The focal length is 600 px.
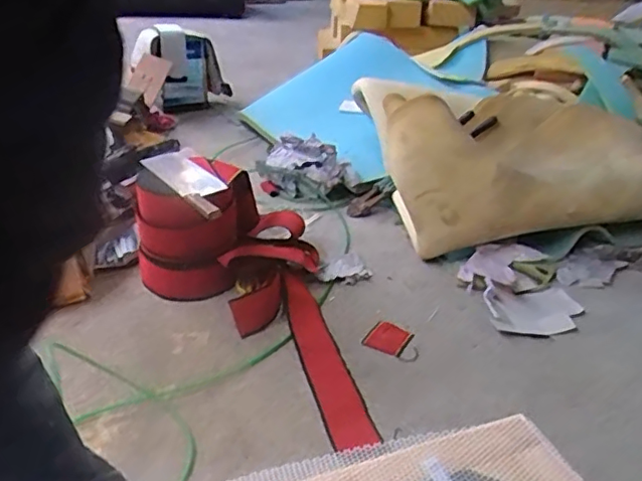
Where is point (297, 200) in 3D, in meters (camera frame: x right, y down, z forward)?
(-0.080, -0.135, 2.025)

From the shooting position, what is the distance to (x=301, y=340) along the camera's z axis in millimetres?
1347

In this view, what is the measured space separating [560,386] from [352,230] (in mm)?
815

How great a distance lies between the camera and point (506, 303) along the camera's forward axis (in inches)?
56.65

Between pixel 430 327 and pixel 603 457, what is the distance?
455 millimetres

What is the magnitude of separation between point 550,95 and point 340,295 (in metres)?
1.196

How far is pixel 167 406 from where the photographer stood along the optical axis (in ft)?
3.817

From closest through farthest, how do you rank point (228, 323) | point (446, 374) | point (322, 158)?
point (446, 374)
point (228, 323)
point (322, 158)

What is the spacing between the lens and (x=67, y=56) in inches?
11.95

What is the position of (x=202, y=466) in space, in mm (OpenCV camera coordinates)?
(-211, 403, 1063)

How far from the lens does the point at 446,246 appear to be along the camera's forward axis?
1.580m

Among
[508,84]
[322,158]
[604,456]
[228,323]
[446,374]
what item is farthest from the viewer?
[508,84]

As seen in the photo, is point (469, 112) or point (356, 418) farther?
point (469, 112)

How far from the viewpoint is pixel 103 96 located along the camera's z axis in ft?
1.017

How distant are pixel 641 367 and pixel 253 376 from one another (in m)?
0.795

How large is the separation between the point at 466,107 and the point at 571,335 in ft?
3.449

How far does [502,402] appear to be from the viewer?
1170 millimetres

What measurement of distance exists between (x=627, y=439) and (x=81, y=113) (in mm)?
1101

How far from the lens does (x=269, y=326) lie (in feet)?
4.568

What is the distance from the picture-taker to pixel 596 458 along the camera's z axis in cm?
105.6

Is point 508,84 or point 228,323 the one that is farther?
point 508,84

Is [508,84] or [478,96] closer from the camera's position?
[478,96]

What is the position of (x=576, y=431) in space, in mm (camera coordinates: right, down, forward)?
(472, 353, 1104)
